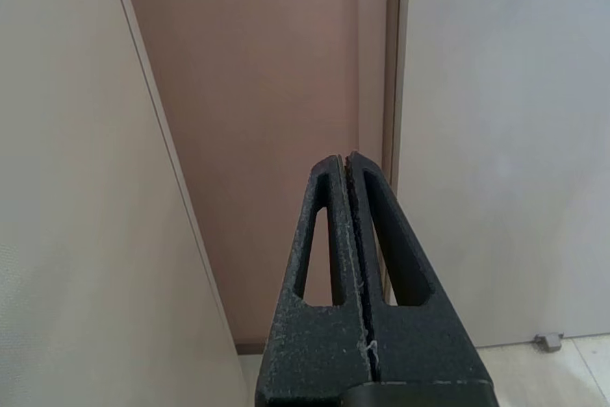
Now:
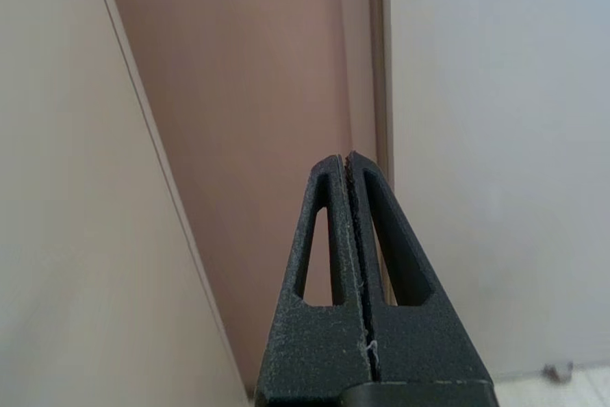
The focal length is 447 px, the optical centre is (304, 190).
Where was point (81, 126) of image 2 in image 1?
[60, 57]
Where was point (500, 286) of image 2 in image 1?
[497, 255]
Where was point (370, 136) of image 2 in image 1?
[375, 91]
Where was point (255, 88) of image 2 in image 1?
[254, 34]
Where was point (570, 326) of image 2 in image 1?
[564, 298]
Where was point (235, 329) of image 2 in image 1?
[226, 288]
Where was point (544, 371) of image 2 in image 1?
[534, 341]
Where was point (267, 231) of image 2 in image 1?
[261, 189]
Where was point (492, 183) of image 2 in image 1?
[499, 147]
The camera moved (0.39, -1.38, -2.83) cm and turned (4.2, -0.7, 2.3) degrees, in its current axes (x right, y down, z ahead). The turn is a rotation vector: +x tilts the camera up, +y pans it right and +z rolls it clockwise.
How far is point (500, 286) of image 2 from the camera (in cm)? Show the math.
In image 1: (497, 255)
Lens distortion: small
Without the rotation = (497, 255) rotated by (-4.2, 0.7, -2.3) degrees = (509, 281)
Shift in x = 509 - 500 = 9 px, too small to triangulate
Depth ~ 73.6 cm
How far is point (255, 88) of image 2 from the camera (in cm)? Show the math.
In image 1: (254, 34)
Lens distortion: small
Without the rotation = (254, 34) rotated by (-4.2, 0.7, -2.3) degrees = (255, 72)
Shift in y = 72 - 88 = -16 px
Pixels from centre = 72 - 190 = -118 px
Depth = (focal length * move down - pixels from centre * move ahead) / shift = (447 * (-1.38) - (-118) * (-2.83)) / (-16) = (-616.86 - 333.94) / (-16) = -950.8 / (-16) = 59.4 cm
